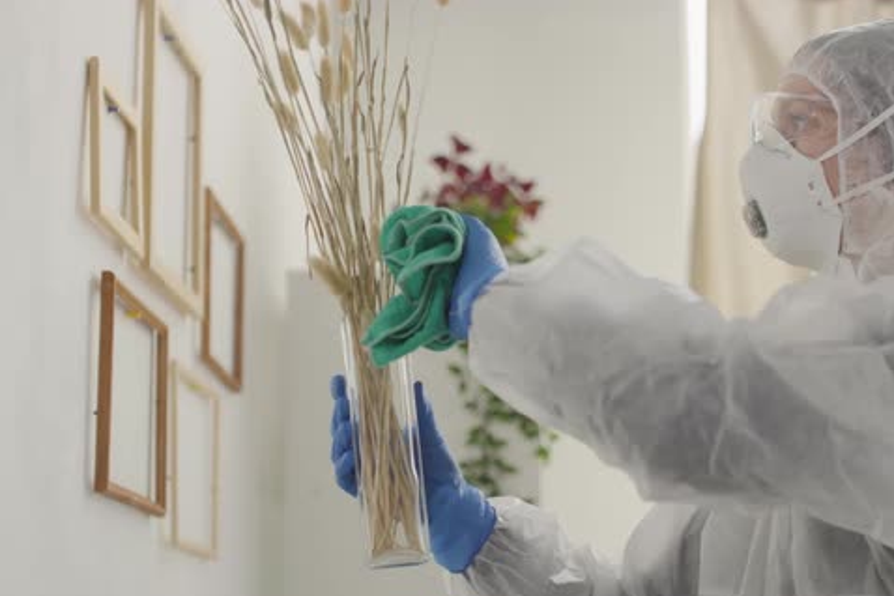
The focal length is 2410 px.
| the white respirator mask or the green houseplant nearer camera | the white respirator mask |
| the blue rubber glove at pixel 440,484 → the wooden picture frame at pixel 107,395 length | 39 centimeters |
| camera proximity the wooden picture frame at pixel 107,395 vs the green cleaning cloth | the green cleaning cloth |
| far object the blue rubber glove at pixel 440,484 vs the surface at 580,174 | the surface at 580,174 |
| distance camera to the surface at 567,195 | 427 centimeters |
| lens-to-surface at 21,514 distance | 223 centimeters |
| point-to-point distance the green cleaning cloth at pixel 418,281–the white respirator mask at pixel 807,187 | 44 centimeters |
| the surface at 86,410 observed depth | 244 centimeters |
